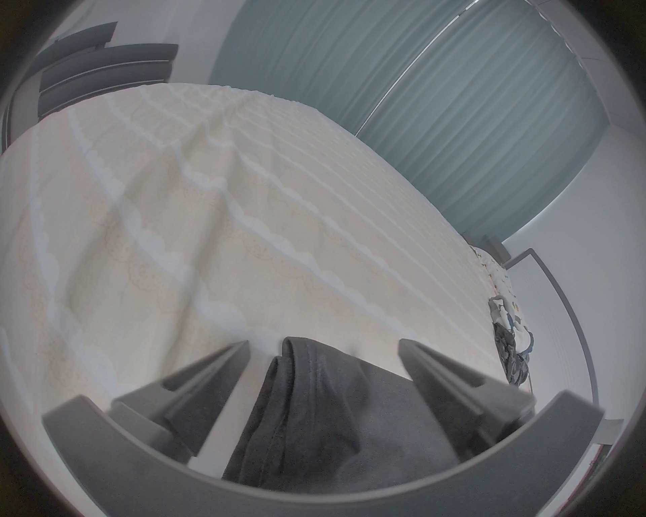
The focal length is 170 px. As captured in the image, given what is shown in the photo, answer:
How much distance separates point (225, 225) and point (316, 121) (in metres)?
0.724

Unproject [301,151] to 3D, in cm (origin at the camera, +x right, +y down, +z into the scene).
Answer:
(-4.2, -21.1, 30.9)

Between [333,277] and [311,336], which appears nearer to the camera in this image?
[311,336]

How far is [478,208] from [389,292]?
5.547 feet

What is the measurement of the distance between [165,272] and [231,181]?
11.2cm

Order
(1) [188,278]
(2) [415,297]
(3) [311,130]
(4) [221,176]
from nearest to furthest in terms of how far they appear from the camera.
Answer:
(1) [188,278] → (4) [221,176] → (2) [415,297] → (3) [311,130]

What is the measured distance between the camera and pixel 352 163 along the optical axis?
1.493 feet

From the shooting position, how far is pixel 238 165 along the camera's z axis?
0.177 m

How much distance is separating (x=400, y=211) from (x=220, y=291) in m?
0.441

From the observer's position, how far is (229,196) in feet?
0.484

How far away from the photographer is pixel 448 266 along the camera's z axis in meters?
0.413

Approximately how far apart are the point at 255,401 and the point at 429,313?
0.815 ft

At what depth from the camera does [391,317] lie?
0.591 feet

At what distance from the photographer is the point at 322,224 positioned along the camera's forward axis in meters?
0.205

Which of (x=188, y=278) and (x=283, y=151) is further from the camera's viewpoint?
(x=283, y=151)

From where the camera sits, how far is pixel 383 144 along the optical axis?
1139mm

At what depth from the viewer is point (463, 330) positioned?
27.1 cm

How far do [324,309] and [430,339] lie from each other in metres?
0.166

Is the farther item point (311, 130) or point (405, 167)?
point (405, 167)

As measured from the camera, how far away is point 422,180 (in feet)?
3.985

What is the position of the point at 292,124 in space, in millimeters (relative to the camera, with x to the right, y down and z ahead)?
(-83, -373, 408)

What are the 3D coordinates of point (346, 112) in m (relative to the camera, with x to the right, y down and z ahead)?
(0.176, -1.088, 1.052)

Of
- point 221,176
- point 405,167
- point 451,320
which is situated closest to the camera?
point 221,176
